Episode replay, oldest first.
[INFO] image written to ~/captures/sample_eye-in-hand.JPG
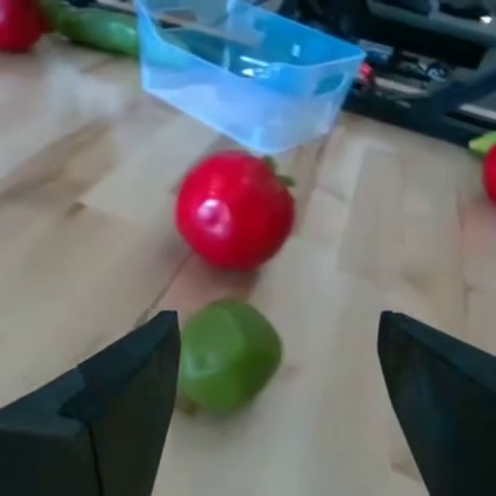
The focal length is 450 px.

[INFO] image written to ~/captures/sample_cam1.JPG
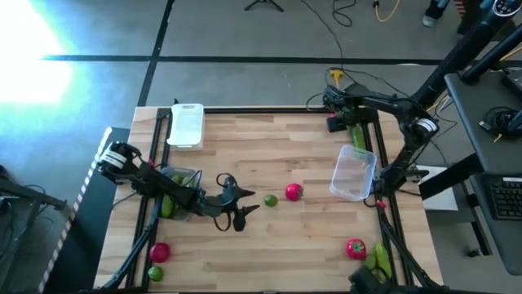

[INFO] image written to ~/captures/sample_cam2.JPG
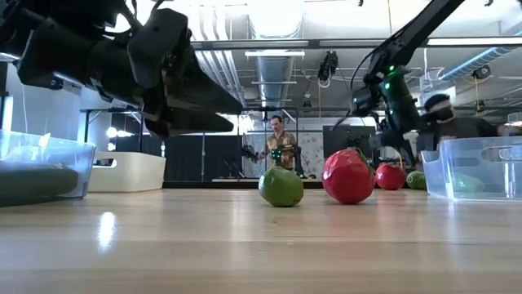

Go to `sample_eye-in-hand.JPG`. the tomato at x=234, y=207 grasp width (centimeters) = 6.1
